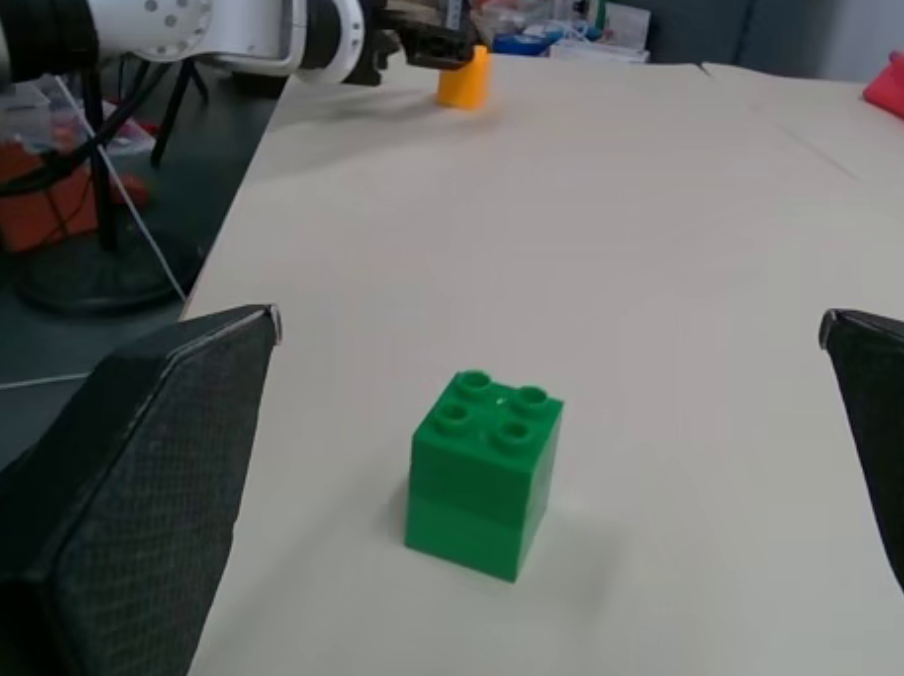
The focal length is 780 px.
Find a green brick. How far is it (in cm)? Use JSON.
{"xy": [485, 445], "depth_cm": 19.2}
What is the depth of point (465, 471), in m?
0.191
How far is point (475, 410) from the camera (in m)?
0.204
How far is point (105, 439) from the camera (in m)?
0.064
